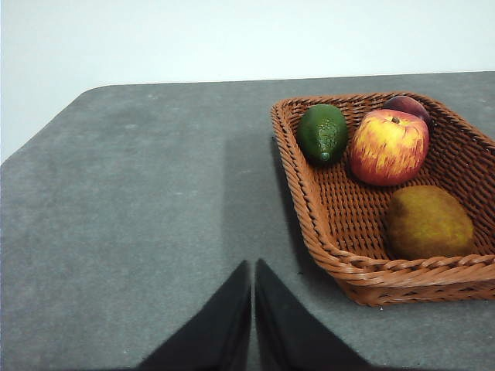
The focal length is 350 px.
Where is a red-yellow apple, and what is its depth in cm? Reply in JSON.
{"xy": [390, 139], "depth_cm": 31.3}
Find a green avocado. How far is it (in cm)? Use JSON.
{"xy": [322, 135], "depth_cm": 36.0}
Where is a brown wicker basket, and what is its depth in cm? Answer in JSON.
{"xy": [341, 210], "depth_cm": 32.4}
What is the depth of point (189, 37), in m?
0.641
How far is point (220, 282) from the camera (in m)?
0.266
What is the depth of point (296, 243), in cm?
30.1
